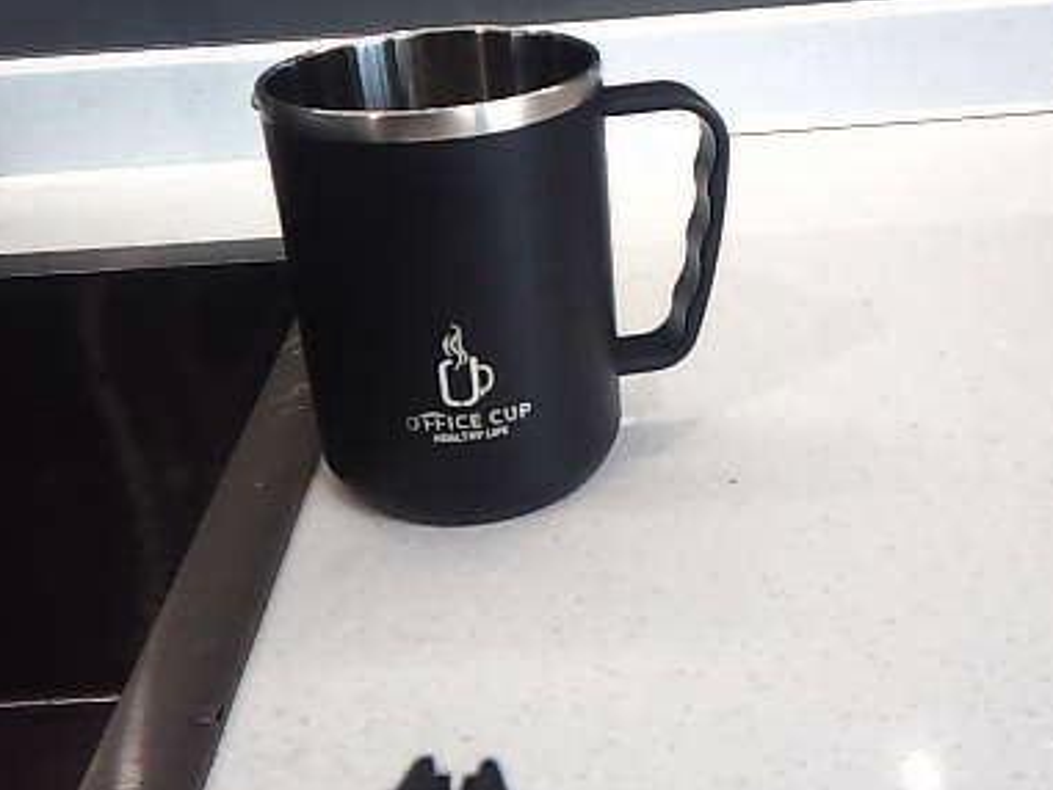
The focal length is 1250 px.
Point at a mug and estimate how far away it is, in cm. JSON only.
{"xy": [438, 156], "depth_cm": 27.5}
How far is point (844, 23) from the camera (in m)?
0.58
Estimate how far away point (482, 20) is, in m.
0.59
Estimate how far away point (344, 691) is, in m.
0.27
